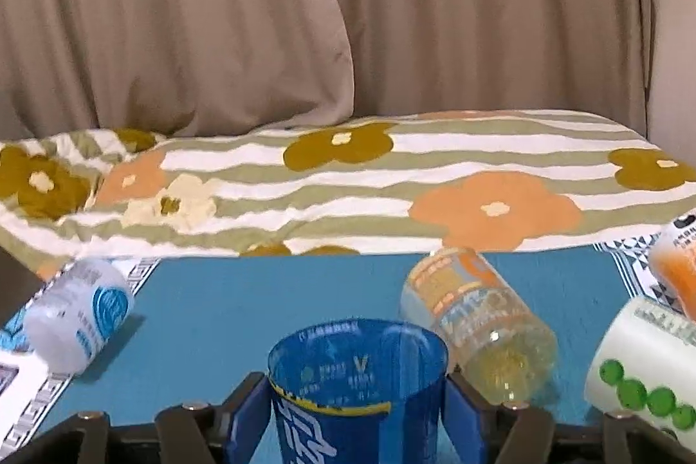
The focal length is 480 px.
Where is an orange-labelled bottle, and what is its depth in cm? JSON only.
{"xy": [475, 320], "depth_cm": 22.0}
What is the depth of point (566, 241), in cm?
68.9
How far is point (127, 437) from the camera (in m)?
0.089
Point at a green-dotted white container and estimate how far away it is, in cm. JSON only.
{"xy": [680, 384], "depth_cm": 16.8}
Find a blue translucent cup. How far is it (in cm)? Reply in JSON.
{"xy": [356, 423], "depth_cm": 11.7}
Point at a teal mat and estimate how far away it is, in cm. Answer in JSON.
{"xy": [230, 300], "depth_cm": 36.2}
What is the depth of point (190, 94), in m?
1.480
